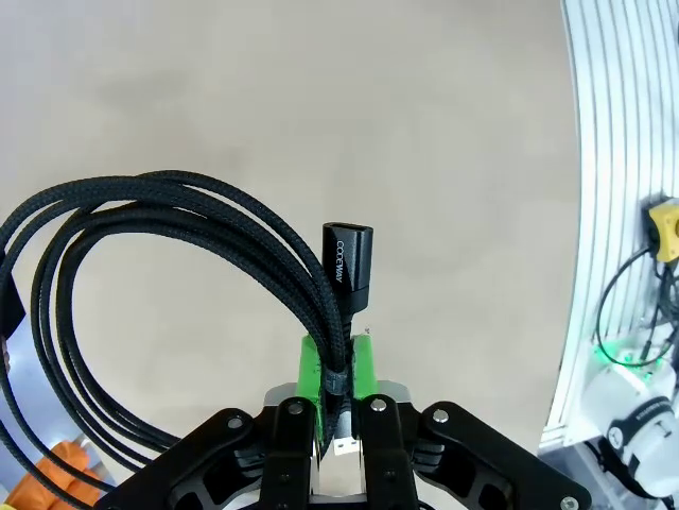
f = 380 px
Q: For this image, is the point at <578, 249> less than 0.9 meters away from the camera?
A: yes
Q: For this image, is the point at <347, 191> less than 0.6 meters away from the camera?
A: yes
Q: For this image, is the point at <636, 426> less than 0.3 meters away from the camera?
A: no
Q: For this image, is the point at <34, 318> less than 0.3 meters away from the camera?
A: yes
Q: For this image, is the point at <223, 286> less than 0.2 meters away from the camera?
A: no
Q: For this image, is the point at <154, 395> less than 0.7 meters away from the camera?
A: yes
